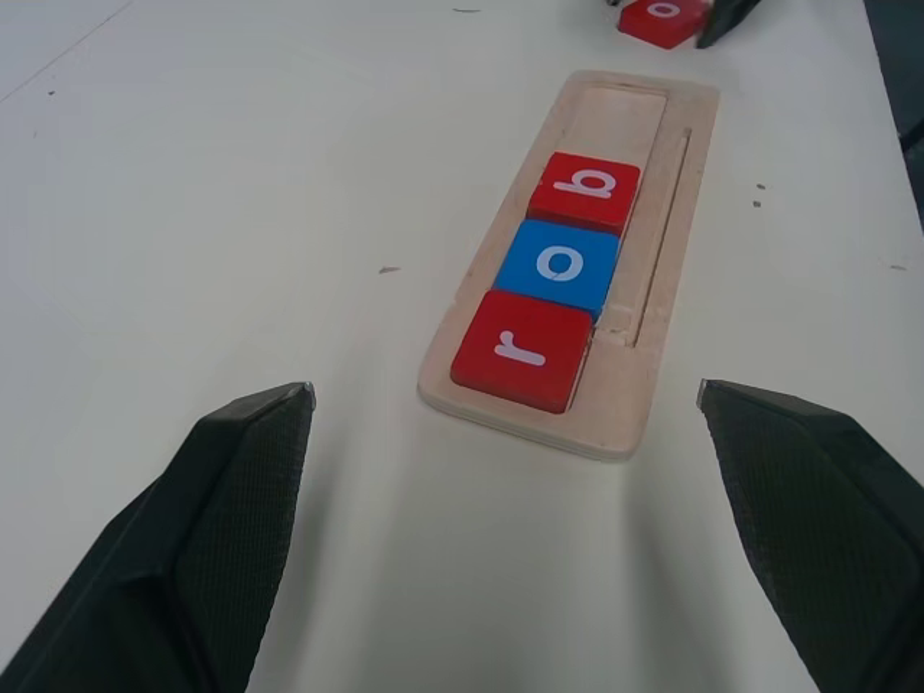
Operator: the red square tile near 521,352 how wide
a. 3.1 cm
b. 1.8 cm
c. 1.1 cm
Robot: a.
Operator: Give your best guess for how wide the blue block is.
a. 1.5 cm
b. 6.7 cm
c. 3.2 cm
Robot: c.
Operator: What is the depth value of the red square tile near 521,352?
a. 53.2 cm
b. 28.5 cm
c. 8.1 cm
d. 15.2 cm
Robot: d.
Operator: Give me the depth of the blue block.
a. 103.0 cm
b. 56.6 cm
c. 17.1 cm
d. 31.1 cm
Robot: c.
